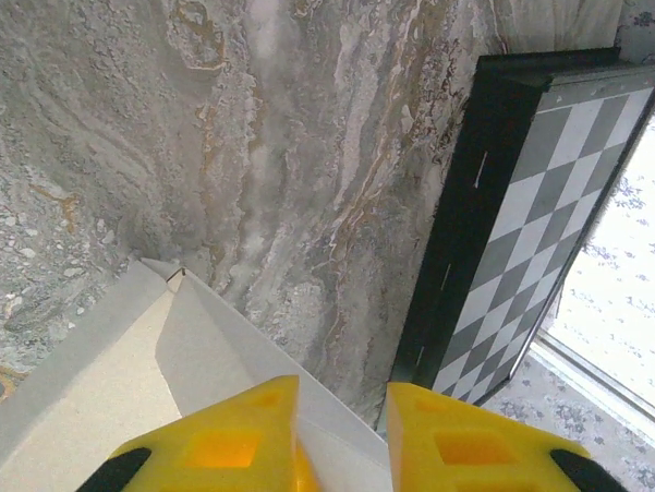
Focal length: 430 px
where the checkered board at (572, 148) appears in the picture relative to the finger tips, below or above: above
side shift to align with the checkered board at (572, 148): right: 15 centimetres
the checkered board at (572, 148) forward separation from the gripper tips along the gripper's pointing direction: 19 centimetres
